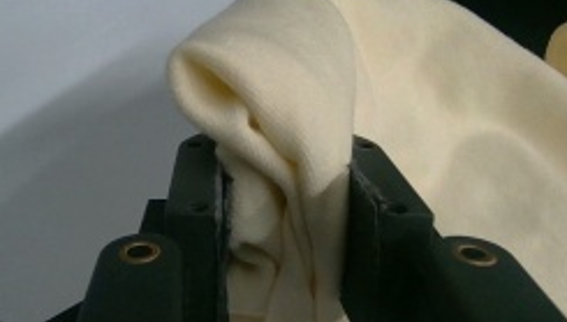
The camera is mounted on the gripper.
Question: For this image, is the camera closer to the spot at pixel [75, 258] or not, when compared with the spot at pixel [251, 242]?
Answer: No.

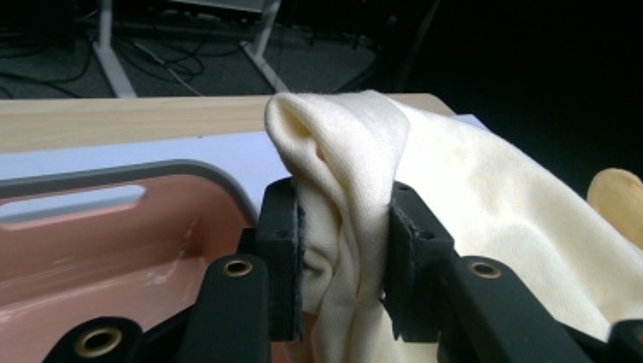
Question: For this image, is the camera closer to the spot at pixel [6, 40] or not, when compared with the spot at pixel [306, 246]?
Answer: No.

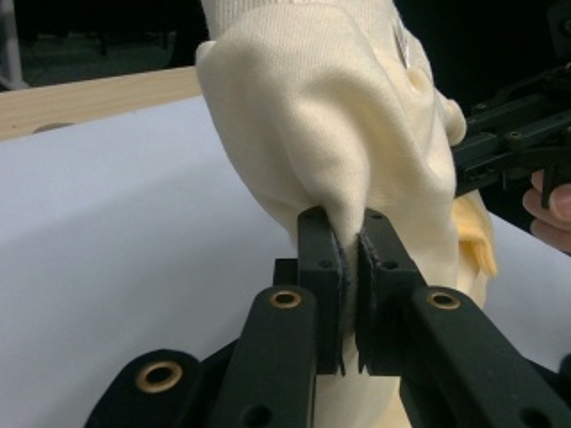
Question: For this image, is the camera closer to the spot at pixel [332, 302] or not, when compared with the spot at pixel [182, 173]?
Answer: Yes.

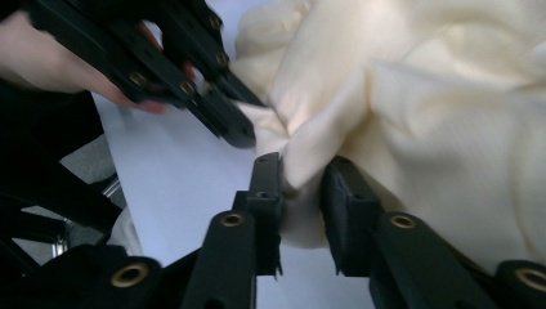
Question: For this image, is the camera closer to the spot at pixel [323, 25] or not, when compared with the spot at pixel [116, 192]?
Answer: Yes.

